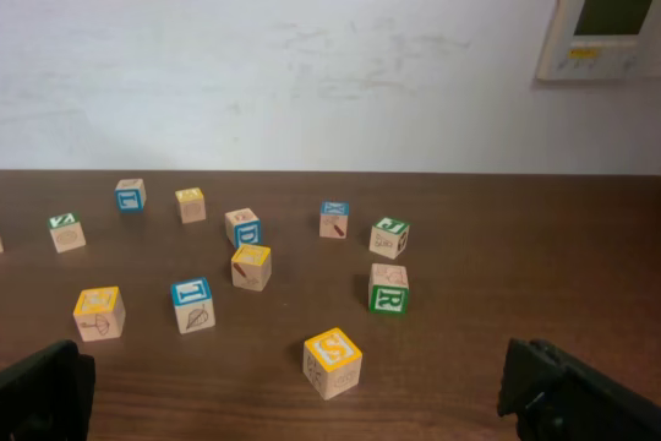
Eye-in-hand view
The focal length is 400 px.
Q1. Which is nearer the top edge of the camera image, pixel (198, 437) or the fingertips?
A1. The fingertips

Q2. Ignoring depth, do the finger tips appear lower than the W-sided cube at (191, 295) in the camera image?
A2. Yes

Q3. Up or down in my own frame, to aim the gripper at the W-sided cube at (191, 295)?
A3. Down

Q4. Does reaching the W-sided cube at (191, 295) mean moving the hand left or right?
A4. Left

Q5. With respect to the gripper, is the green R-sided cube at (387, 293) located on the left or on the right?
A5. Right

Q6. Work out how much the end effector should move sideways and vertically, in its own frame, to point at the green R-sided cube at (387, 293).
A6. Right by 92 millimeters, down by 126 millimeters

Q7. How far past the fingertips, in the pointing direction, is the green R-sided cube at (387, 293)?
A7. Approximately 209 millimeters

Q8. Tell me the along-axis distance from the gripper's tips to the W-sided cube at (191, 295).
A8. Approximately 193 millimeters

